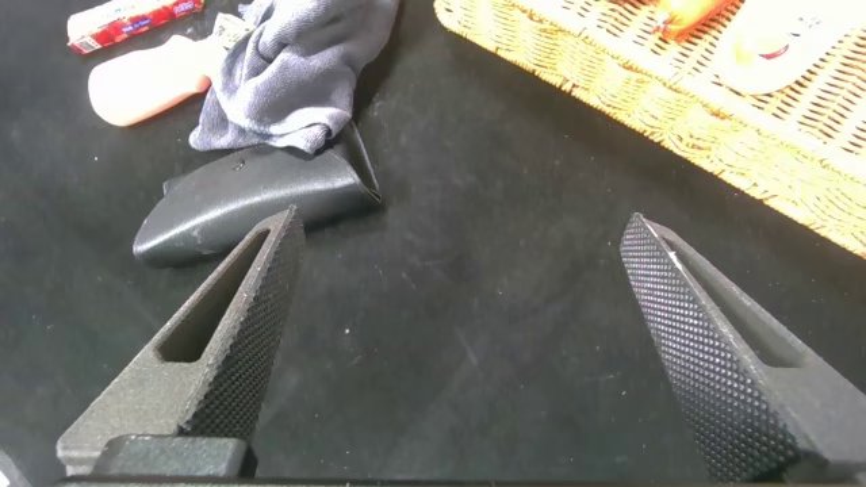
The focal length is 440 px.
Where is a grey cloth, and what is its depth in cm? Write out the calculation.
Position in the image: (278, 102)
Edges: (233, 48), (352, 97)
Size in the image = √((352 − 233)² + (97 − 48)²) = 129 px
Real size ≈ 9.0 cm
Distance = focal length × real size / size in the image = 440 × 9.0 / 129 = 30.7 cm
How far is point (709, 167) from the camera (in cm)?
27.3
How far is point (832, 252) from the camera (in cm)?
25.6
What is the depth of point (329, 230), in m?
0.320
